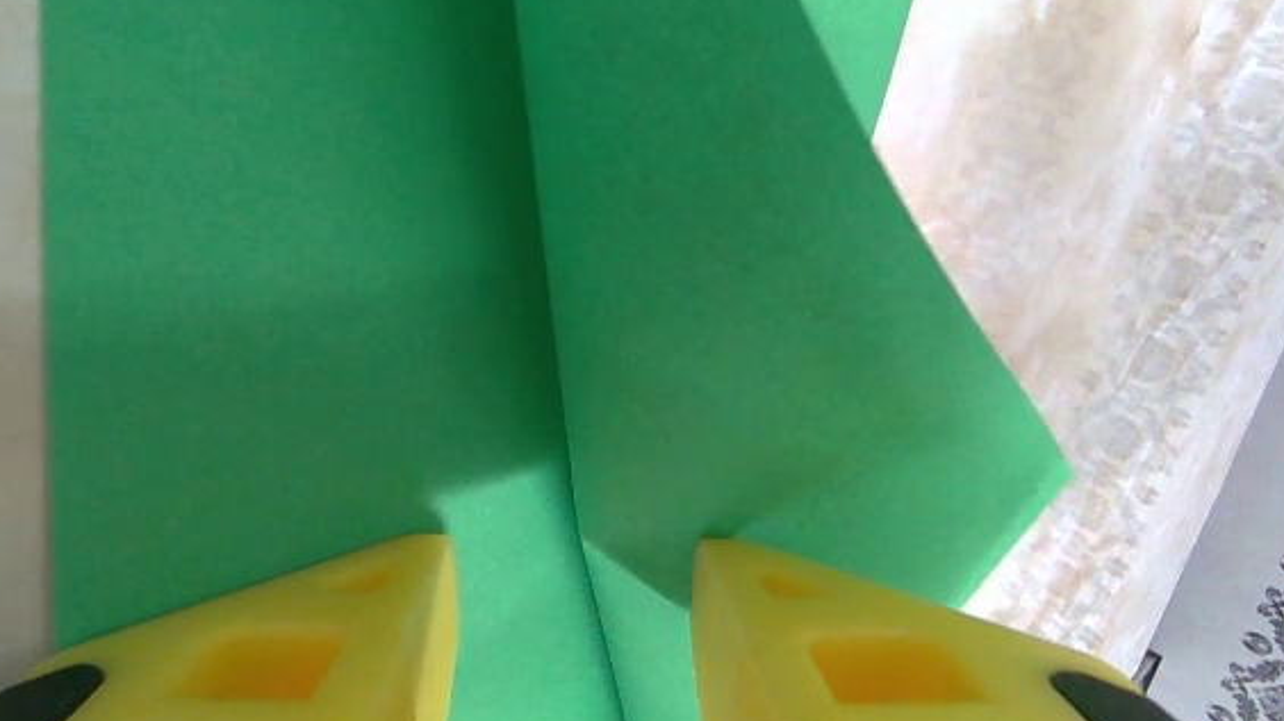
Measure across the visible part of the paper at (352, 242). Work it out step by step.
Real size ~ 7.0 cm
Opposite edges: (46, 242), (920, 242)
Size in the image = 920 - 46 = 874 px
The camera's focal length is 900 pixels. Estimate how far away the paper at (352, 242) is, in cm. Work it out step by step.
Distance = focal length * real size / size in the image = 900 * 7.0 / 874 = 7.2 cm
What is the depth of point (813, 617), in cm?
7.1
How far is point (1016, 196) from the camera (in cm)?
16.2
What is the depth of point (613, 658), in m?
0.119
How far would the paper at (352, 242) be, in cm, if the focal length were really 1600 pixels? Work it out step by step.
Distance = focal length * real size / size in the image = 1600 * 7.0 / 874 = 12.8 cm
